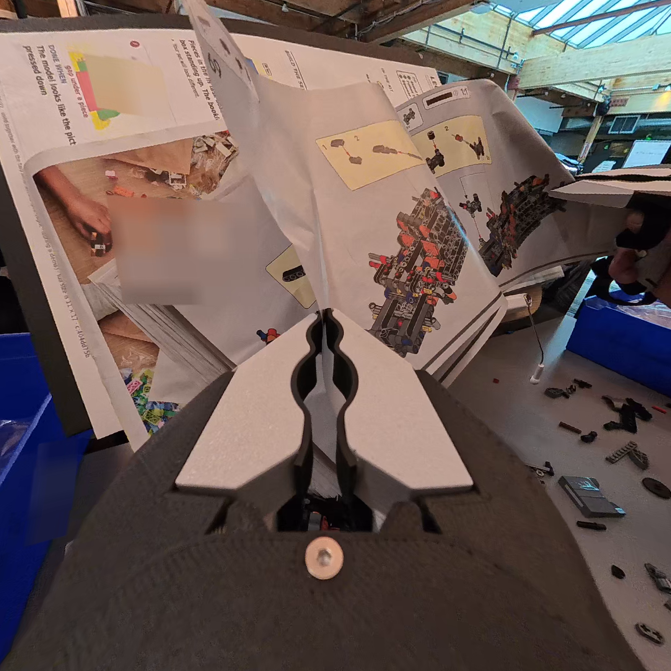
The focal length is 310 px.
**Question:** How far from the camera would you say the poster board at (78, 108) is, in cm? Just the number.
**Answer:** 20.6

**Question:** Judge whether the table at (515, 422) lies more than 20 cm away from the camera.
**Answer:** yes

**Question:** I want to know how far the instruction booklet at (392, 223) is from the camera. I need it in cm. Just the number.
**Answer:** 19.7

**Question:** How far does the camera sit from the surface at (148, 480), in cm? Just the number.
**Answer:** 6.3

**Question:** Which of the surface at (229, 661) and the surface at (171, 426) is at the greater distance from the camera?
**Answer:** surface at (171, 426)

**Question:** how far is it the table at (515, 422) to the instruction booklet at (392, 223)
I need it in cm. Just the number.
**Answer:** 35.5

